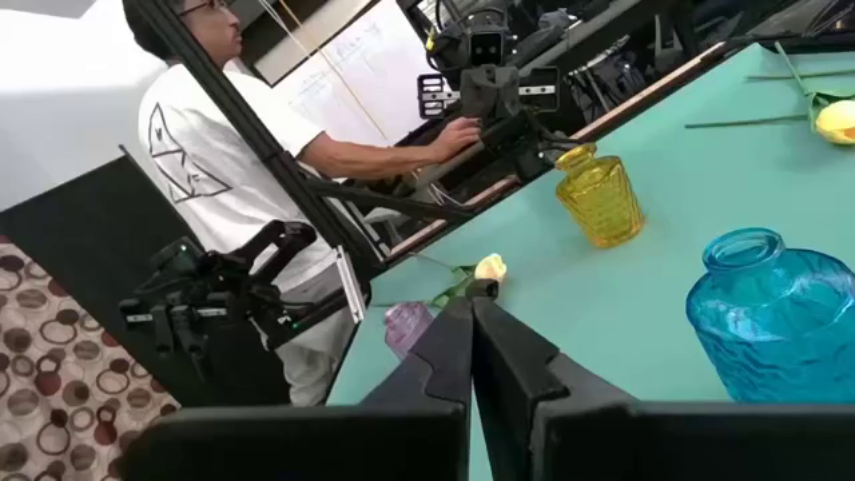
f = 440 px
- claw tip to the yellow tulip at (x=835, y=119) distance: 422 mm
